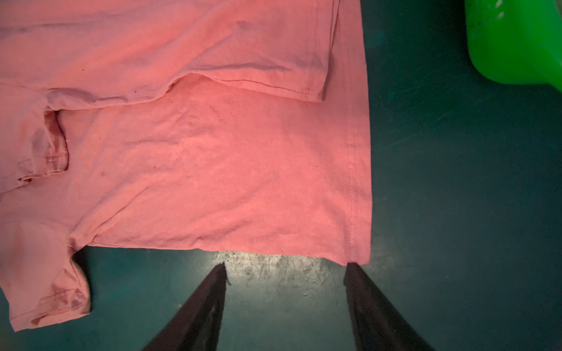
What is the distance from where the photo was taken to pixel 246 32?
0.667 feet

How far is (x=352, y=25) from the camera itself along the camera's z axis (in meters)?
0.19

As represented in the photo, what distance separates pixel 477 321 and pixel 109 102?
1.515 ft

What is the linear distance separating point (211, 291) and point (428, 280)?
0.21 m

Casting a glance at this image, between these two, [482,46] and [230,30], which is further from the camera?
[230,30]

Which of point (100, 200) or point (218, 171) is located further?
point (100, 200)

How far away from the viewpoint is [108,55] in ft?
0.82

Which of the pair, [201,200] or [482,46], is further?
[201,200]

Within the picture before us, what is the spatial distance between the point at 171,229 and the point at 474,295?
1.081 ft

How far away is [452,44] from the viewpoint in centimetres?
17.6

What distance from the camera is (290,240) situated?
0.22m

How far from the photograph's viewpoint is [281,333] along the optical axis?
22.9cm

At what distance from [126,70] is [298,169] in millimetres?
249

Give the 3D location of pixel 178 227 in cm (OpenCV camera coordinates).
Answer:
(-12.8, 7.2, 24.8)

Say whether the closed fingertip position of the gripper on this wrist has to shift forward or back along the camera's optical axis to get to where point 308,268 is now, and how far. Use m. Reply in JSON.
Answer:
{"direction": "forward", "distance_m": 0.122}

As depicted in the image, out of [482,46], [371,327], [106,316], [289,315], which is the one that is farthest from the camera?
[106,316]

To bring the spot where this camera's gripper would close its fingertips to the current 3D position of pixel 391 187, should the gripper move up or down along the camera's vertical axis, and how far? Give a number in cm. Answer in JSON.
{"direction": "up", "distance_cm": 3.1}

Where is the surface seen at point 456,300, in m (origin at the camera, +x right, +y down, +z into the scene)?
(0.169, 0.120, 0.188)

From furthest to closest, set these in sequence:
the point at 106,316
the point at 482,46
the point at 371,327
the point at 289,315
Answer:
the point at 106,316
the point at 289,315
the point at 482,46
the point at 371,327

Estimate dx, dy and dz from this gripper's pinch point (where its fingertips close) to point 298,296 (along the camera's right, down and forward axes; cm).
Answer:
(2.1, 8.6, 12.7)

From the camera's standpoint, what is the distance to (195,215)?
24.1 cm

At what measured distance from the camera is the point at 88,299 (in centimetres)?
28.7

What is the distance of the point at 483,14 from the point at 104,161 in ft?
1.35

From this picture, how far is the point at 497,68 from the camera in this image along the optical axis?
0.492ft

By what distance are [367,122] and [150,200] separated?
0.27 m

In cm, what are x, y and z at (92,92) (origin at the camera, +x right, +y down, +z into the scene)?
(-25.2, -9.3, 26.3)

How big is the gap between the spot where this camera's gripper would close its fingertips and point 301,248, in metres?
0.13
